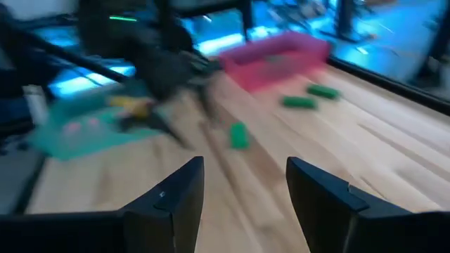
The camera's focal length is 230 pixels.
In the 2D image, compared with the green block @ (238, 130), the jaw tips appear lower.
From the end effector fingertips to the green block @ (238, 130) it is 33.1 cm.
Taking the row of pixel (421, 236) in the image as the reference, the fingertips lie above it.
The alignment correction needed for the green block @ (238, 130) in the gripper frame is 0.4 cm right and 10.5 cm down.
